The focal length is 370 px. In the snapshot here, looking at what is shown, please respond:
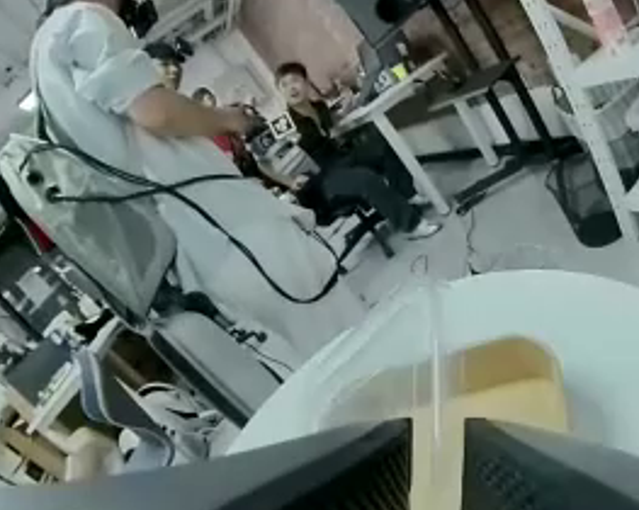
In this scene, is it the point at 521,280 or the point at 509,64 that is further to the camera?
the point at 509,64

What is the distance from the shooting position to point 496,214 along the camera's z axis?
1.54 metres

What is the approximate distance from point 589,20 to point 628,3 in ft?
0.65

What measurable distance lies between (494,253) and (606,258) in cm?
48.3

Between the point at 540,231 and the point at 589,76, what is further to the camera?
the point at 540,231

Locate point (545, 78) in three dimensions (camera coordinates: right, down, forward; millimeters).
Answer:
(1024, -858, 1412)

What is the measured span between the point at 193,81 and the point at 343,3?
3734mm

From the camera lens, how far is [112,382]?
110.5cm

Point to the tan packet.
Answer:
(494, 377)

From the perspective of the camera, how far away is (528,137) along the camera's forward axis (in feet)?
5.68

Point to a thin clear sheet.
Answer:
(438,358)

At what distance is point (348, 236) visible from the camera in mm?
2386

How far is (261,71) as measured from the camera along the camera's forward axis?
4.74 m

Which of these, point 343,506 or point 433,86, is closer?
point 343,506

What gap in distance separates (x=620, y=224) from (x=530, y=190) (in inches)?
25.32

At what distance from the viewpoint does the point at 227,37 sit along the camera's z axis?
4.73m

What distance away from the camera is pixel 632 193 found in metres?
0.81

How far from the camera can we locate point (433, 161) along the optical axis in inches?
109.92

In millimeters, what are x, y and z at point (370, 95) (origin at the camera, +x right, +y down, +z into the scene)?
(259, -914, 2015)
